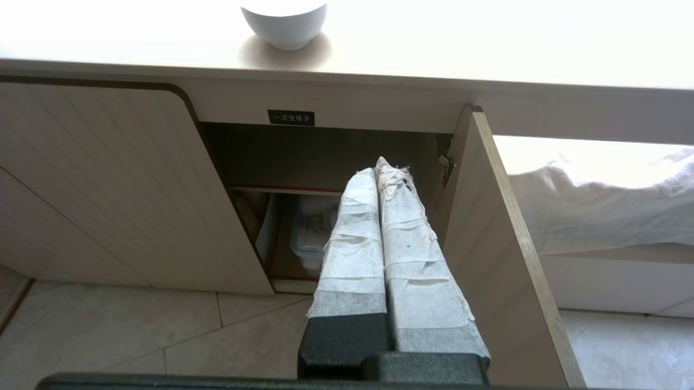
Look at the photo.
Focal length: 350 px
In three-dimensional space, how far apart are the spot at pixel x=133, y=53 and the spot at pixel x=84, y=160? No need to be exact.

Around 28cm, point to point.

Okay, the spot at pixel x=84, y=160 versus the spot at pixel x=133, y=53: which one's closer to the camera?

The spot at pixel x=133, y=53 is the nearer one.

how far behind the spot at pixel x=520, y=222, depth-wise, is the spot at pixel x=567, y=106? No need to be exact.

Roughly 9cm farther from the camera.

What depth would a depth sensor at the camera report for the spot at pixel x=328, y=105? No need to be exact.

Estimated at 48cm.

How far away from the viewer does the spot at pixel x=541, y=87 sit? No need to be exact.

I'd say 42cm.

